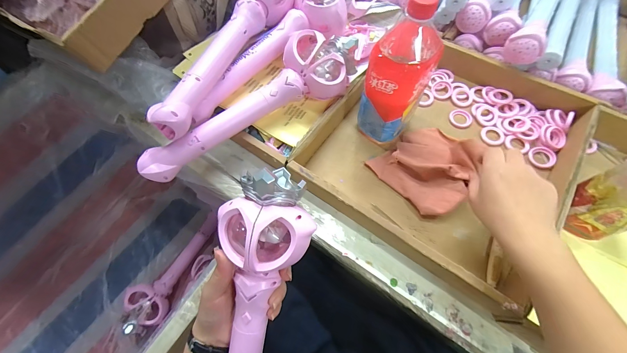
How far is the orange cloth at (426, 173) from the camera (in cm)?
41.0
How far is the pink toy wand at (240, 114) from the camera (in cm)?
40.1
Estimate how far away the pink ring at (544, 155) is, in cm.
42.6
